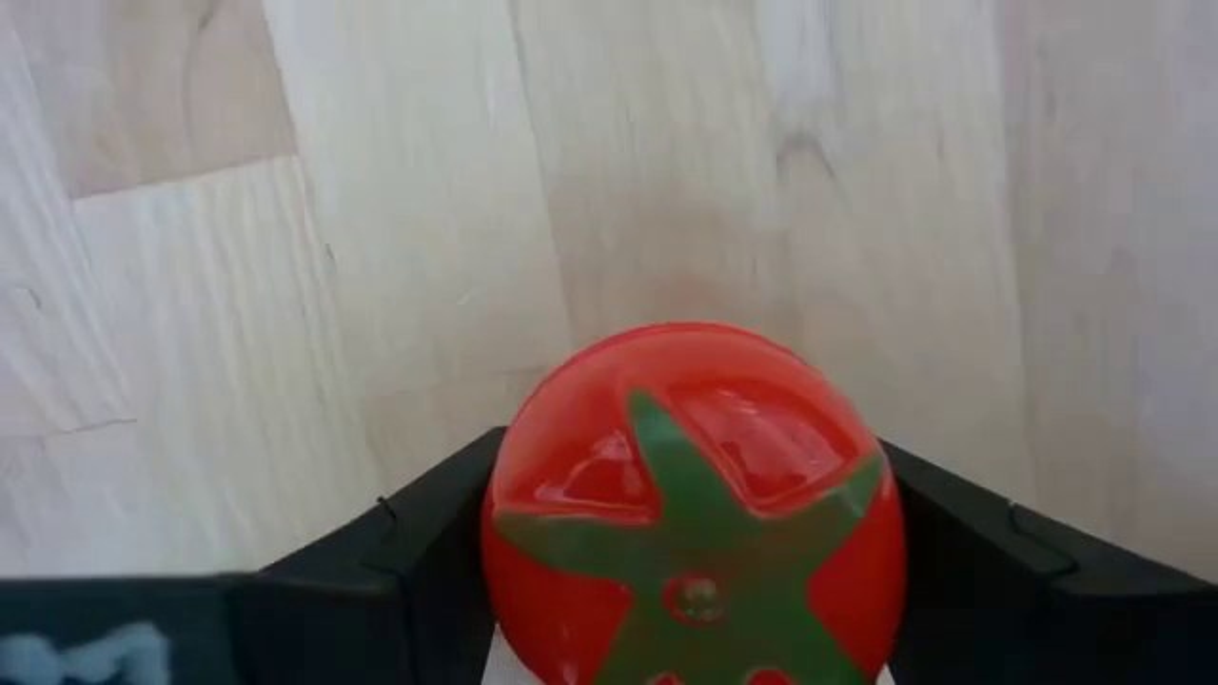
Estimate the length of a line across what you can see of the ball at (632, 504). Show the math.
Real size ≈ 5.0 cm
Opposite edges: (484, 504), (899, 504)
Size in the image = 899 - 484 = 415 px
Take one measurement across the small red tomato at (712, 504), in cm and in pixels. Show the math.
Real size ≈ 5.0 cm
Opposite edges: (484, 504), (899, 504)
Size in the image = 899 - 484 = 415 px
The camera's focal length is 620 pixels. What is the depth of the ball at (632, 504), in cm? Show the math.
Depth = focal length × real size / size in the image = 620 × 5.0 / 415 = 7.5 cm
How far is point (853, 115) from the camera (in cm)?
12.4
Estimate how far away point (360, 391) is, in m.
0.129
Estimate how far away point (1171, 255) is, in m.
0.130
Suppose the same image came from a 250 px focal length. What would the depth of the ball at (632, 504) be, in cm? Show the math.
Depth = focal length × real size / size in the image = 250 × 5.0 / 415 = 3.0 cm
